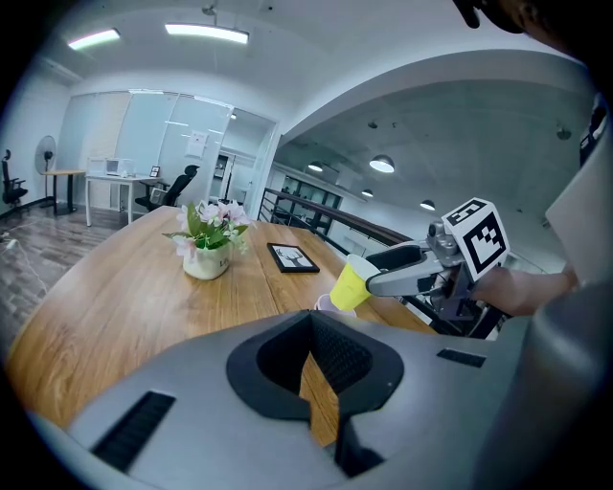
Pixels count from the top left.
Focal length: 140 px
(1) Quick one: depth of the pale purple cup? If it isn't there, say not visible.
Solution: 26 centimetres
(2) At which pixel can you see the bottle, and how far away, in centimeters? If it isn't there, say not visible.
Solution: not visible
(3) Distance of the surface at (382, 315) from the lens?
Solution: 39 centimetres
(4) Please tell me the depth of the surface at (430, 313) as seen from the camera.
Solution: 46 centimetres
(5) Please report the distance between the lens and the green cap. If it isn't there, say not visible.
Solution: not visible
